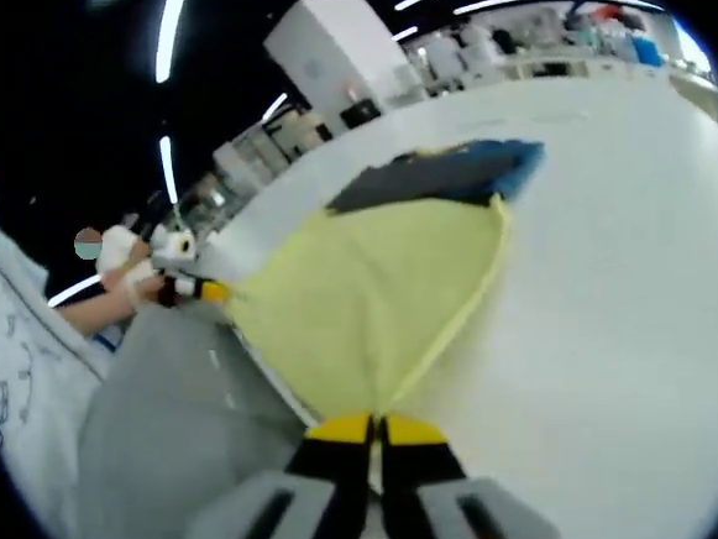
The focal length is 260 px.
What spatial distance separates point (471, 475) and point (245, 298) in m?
0.381

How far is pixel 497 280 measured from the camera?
17.5cm

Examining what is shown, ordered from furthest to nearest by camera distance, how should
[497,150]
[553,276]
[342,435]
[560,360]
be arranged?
[497,150], [553,276], [560,360], [342,435]

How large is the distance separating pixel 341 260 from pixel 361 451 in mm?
233

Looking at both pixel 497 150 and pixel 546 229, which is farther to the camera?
pixel 497 150

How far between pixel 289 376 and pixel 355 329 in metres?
0.073

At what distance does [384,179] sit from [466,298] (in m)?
0.313

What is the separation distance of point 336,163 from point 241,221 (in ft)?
1.997

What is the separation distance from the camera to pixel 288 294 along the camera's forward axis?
31.1cm

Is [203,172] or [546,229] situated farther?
[203,172]

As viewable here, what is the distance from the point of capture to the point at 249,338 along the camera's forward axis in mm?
293

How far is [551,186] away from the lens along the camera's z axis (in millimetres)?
209

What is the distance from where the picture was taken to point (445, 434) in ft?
0.402

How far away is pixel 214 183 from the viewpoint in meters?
4.898

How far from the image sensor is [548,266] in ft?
0.516

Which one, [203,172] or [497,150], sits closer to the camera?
[497,150]

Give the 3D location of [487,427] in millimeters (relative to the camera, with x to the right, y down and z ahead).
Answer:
(71, 86, 112)

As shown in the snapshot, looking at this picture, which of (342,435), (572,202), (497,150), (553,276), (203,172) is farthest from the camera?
(203,172)

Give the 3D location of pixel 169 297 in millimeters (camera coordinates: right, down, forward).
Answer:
(-358, 43, 396)

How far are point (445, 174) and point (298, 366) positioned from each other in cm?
29.7

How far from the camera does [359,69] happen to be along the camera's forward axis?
87.20 inches

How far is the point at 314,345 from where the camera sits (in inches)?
8.58

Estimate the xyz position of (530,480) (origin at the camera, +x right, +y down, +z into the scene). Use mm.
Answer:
(86, 104, 76)
